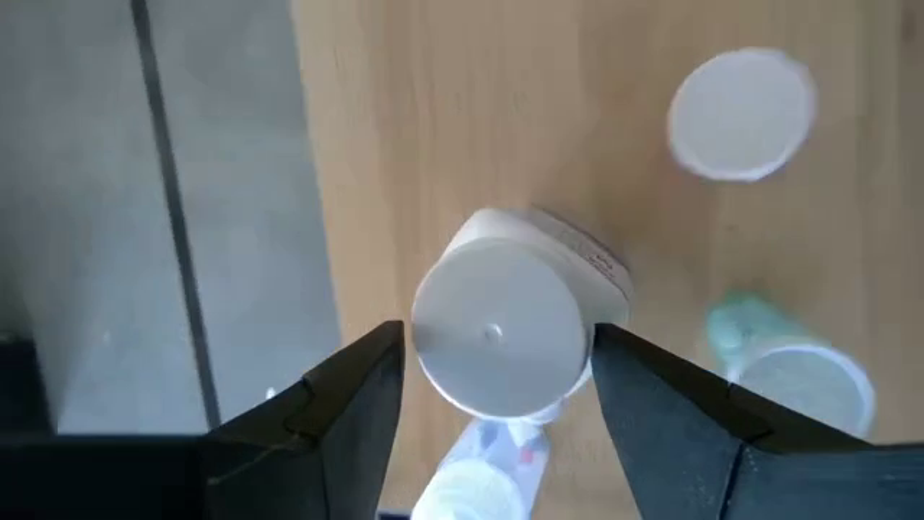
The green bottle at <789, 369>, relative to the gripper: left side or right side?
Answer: Right.
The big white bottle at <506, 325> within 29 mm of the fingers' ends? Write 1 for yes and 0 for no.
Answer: 1
